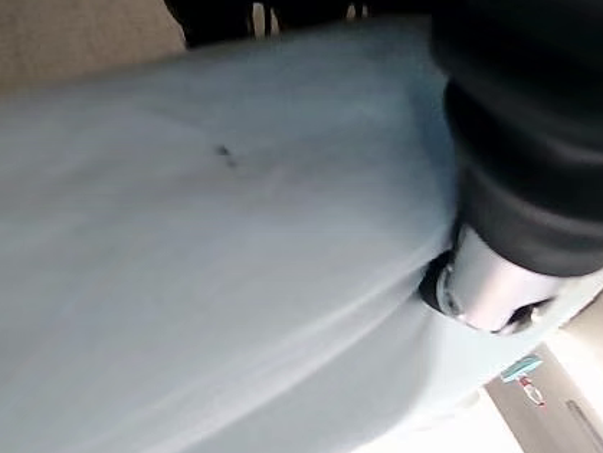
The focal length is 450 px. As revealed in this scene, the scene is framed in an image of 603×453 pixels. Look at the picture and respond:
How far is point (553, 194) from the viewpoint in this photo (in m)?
0.10

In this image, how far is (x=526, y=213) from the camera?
0.10 metres

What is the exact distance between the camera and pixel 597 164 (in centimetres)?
8.6

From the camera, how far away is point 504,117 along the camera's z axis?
3.57 inches

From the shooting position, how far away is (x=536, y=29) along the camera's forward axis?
0.08m

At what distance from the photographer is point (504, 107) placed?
0.09m

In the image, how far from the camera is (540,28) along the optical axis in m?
0.08

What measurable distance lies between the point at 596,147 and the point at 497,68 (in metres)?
0.02

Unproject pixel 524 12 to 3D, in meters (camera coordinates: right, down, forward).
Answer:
(0.038, -0.036, 0.076)

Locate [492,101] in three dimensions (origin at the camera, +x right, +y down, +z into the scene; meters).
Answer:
(0.039, -0.025, 0.090)

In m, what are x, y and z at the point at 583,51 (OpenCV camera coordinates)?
(0.047, -0.029, 0.074)

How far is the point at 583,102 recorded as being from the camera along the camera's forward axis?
77 millimetres

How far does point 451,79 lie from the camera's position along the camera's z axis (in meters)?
0.10
